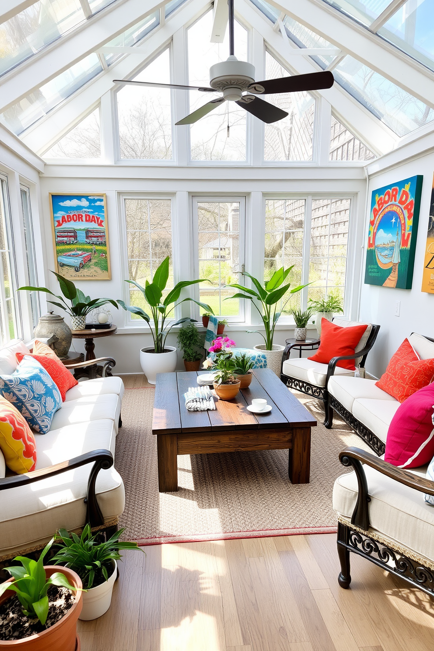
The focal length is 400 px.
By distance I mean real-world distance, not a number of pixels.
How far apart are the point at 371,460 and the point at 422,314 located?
2323 mm

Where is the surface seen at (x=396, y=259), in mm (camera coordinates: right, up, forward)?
(1793, 659, 3975)

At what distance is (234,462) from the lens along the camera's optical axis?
292 cm

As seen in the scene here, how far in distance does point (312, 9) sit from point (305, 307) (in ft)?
10.0

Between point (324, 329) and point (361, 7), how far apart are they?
8.68 feet

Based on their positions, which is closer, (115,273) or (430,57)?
(430,57)

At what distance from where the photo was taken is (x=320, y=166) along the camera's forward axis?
4785mm

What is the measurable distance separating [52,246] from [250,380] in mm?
3021

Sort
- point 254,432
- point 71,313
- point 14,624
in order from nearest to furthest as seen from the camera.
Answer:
point 14,624 < point 254,432 < point 71,313

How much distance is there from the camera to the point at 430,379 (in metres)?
2.59

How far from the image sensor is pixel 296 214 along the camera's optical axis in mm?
4996

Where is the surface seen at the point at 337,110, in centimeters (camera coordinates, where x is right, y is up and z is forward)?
(139, 246, 455)

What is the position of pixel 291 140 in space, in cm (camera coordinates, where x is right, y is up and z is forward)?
(90, 224, 481)

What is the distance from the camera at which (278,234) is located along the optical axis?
5004 millimetres

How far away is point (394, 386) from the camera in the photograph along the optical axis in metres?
2.87

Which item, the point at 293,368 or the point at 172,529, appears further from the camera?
the point at 293,368

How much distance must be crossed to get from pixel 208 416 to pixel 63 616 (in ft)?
4.66

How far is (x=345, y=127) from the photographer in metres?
4.73

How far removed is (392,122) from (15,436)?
426 cm

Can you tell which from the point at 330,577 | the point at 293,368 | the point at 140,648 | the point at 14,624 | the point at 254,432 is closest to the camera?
the point at 14,624

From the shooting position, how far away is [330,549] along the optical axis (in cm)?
205

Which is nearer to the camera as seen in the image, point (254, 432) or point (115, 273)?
point (254, 432)

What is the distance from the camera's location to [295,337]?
488 centimetres
